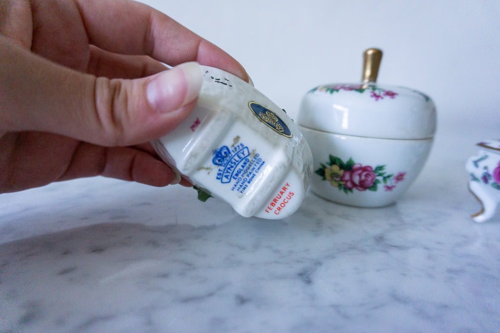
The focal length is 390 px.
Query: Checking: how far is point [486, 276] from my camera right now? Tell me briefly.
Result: Roughly 0.169 m.
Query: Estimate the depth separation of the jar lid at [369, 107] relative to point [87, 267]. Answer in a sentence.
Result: My estimate is 0.043 m.
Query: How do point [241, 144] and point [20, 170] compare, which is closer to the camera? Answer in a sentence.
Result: Pretty sure it's point [241, 144].
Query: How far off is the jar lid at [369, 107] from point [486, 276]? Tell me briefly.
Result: Roughly 0.096 m in a straight line.
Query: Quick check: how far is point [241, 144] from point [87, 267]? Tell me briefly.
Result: Around 0.083 m, point to point.
